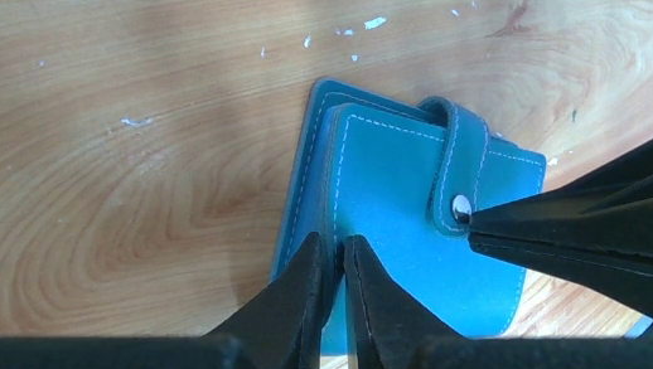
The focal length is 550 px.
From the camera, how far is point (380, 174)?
0.152 meters

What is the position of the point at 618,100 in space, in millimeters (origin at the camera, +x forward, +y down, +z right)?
(276, -44, 151)

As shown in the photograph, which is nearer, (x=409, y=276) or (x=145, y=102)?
(x=145, y=102)

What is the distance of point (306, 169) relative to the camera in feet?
0.503

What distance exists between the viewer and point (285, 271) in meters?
0.114

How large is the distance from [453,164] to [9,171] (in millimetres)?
117

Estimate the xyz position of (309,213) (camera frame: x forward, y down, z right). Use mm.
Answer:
(148, 8, -5)

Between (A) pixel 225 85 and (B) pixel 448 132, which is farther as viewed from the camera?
(B) pixel 448 132

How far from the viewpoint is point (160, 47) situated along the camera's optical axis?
0.127 metres

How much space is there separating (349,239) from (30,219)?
0.241 feet

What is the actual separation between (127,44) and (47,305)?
6.1 centimetres

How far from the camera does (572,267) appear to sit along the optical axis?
0.440ft

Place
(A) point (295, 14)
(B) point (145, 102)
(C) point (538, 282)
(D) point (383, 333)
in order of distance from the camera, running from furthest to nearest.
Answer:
(C) point (538, 282)
(A) point (295, 14)
(B) point (145, 102)
(D) point (383, 333)

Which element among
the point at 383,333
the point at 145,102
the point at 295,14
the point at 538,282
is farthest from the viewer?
the point at 538,282

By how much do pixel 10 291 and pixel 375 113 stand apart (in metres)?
0.095

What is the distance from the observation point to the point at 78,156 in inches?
4.73

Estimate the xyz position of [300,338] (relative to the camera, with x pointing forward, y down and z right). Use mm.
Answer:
(80, 23, -4)

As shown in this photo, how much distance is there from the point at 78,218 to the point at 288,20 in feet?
0.239

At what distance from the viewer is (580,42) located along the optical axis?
9.59 inches

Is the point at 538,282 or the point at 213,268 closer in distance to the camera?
the point at 213,268

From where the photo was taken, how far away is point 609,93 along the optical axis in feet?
0.883

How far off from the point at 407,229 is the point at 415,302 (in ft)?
0.222

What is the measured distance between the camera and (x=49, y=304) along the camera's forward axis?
0.122 meters
